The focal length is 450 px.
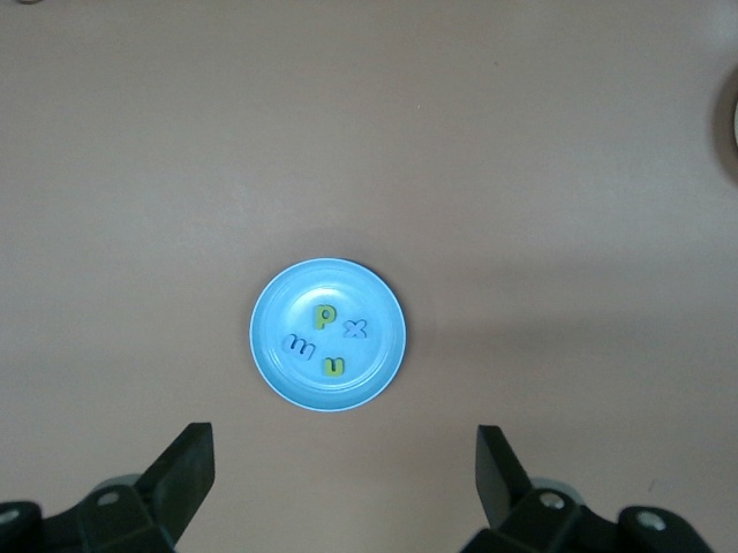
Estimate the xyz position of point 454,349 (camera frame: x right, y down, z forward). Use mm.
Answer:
(109, 91, 595)

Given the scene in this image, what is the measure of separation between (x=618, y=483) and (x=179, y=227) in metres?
0.687

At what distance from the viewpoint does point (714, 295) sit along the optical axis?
58.5 cm

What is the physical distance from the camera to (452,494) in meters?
0.614

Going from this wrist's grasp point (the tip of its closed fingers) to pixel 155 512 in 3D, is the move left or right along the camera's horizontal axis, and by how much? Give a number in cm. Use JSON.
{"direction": "left", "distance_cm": 4.5}

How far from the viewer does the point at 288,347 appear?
0.589 metres

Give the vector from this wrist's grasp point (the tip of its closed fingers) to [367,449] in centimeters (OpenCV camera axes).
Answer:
(0.3, 16.8, 44.6)

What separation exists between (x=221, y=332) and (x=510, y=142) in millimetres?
452

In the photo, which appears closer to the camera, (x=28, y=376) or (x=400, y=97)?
(x=400, y=97)

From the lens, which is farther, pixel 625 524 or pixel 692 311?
pixel 692 311

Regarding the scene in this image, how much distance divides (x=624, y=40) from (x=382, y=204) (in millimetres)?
365

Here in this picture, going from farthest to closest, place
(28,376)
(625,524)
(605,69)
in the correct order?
1. (28,376)
2. (605,69)
3. (625,524)

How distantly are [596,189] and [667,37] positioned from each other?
0.203 metres

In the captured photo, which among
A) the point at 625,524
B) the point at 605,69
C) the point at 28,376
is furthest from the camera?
the point at 28,376

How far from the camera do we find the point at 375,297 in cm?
58.2

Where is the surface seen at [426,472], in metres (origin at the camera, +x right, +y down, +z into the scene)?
(0.073, 0.263, 0.611)

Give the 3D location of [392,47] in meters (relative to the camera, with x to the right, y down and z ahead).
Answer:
(0.025, -0.295, 0.560)

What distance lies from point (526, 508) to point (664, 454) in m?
0.645

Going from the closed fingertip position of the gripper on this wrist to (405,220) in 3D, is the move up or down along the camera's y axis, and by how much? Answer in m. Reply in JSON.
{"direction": "up", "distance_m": 0.141}

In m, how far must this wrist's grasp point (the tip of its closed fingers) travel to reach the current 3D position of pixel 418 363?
0.442

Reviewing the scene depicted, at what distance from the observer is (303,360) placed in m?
0.591

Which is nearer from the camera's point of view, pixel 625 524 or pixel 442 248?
pixel 625 524

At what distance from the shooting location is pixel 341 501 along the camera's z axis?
24.31 inches

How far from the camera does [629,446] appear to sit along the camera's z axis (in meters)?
0.603

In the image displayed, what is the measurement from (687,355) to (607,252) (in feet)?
0.585

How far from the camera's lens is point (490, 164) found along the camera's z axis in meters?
0.572

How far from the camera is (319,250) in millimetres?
586
